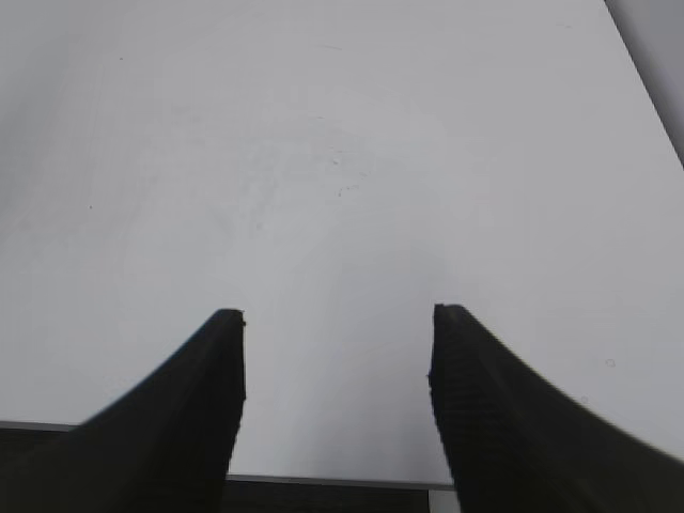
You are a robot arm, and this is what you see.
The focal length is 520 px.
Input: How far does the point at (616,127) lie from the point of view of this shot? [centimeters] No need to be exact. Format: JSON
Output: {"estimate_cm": 53}
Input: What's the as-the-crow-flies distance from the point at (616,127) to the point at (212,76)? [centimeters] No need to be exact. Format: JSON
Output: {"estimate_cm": 42}
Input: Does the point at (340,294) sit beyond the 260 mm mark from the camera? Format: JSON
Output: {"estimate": true}
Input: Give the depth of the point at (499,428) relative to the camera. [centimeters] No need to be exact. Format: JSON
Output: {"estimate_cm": 8}
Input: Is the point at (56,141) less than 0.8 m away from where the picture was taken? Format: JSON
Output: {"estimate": true}
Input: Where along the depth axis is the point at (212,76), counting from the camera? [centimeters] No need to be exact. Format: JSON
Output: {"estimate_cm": 57}
